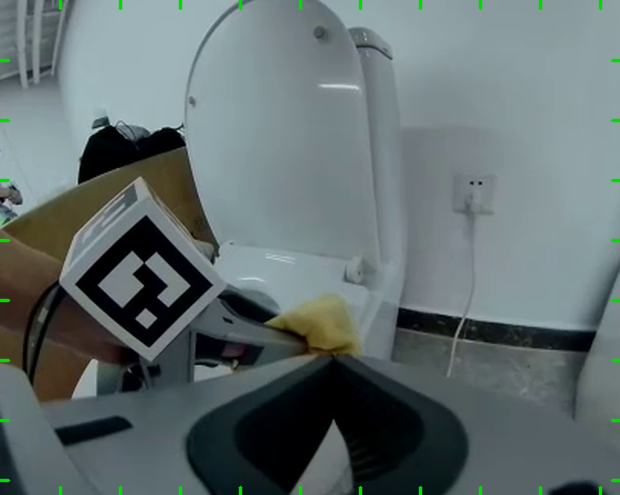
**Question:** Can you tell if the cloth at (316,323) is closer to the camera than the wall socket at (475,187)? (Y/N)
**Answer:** Y

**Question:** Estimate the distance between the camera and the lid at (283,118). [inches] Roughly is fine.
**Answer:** 11

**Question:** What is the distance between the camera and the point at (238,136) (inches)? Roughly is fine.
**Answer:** 13

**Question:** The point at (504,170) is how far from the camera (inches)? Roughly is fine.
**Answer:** 14

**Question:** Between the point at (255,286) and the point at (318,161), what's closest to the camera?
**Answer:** point at (318,161)

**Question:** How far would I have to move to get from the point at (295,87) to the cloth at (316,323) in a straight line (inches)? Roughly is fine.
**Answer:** 11

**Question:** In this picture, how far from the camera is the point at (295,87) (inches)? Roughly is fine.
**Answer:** 10

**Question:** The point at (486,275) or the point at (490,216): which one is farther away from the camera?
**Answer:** point at (486,275)

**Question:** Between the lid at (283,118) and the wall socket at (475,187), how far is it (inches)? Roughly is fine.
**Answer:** 15

